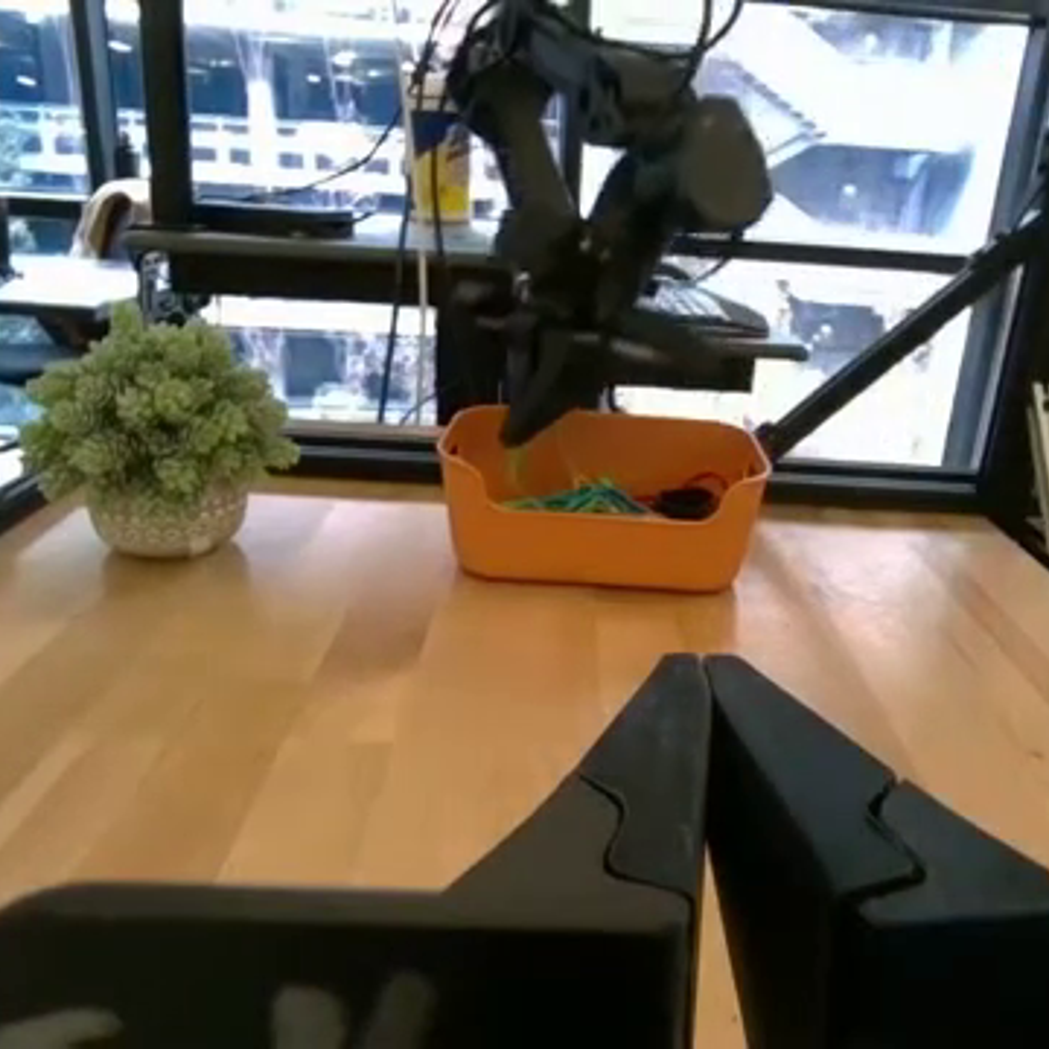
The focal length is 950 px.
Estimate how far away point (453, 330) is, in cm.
108.0
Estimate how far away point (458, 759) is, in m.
0.407
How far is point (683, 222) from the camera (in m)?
0.552
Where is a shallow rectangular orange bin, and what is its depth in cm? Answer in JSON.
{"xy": [648, 453], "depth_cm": 67.9}
